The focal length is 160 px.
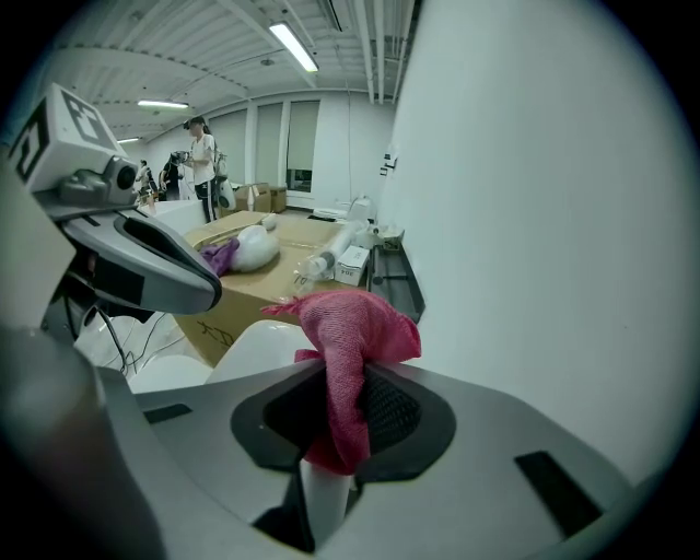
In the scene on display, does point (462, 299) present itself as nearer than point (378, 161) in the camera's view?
Yes

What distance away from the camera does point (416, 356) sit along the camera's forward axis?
116 mm

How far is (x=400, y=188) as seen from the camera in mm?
752

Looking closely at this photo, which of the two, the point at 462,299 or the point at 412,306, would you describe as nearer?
the point at 462,299

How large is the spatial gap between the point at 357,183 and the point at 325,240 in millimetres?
3178

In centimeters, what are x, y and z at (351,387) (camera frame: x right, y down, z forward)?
(0.2, 6.3, 8.3)

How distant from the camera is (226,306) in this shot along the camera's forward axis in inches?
12.89

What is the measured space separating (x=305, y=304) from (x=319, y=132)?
4.10 metres

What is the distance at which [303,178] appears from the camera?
11.208 ft

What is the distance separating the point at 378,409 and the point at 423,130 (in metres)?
0.69

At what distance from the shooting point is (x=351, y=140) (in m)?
2.79

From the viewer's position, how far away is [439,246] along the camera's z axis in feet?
0.81

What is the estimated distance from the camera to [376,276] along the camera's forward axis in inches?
15.06

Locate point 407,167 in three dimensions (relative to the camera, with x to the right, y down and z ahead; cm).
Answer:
(26.9, -49.0, 64.8)

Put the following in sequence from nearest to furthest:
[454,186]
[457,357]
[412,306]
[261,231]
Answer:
1. [457,357]
2. [454,186]
3. [412,306]
4. [261,231]

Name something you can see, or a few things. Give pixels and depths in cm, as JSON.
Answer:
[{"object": "pink cloth", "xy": [352, 327], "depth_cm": 10.0}]

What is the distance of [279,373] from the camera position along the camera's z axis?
76 mm

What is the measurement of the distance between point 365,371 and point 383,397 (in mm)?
19
